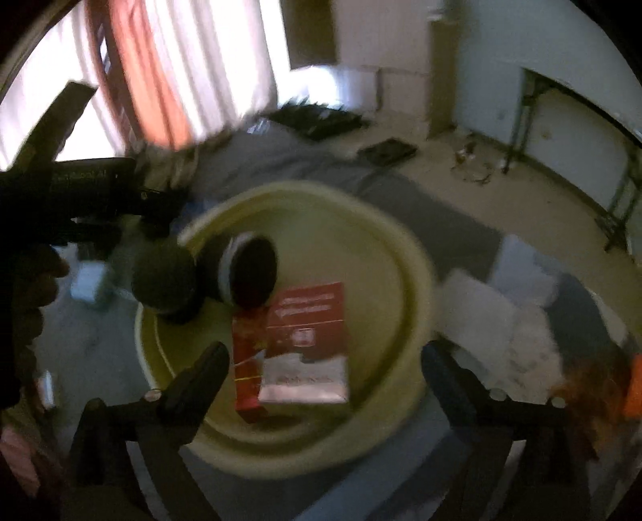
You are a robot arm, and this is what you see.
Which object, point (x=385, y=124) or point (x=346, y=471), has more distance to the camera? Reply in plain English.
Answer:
Of point (x=385, y=124) and point (x=346, y=471), the more distant from the viewpoint is point (x=385, y=124).
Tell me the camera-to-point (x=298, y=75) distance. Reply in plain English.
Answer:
From the viewpoint of this photo, point (x=298, y=75) is 5.3 ft away.
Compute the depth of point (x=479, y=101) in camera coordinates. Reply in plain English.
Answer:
Relative to the camera, point (x=479, y=101) sits at a depth of 4.2 ft.
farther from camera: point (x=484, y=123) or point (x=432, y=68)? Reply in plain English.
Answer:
Between point (x=432, y=68) and point (x=484, y=123), the one that lies farther from the camera is point (x=484, y=123).
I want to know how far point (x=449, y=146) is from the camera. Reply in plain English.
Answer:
In camera coordinates, point (x=449, y=146) has a depth of 4.8 ft.
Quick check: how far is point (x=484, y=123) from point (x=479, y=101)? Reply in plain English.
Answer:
The segment joining point (x=484, y=123) and point (x=479, y=101) has a length of 0.6 ft.
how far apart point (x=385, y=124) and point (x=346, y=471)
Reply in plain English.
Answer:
The segment joining point (x=385, y=124) and point (x=346, y=471) has a length of 6.7 ft.
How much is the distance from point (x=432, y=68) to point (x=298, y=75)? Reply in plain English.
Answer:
The distance separating point (x=432, y=68) and point (x=298, y=75) is roughly 3.6 ft.
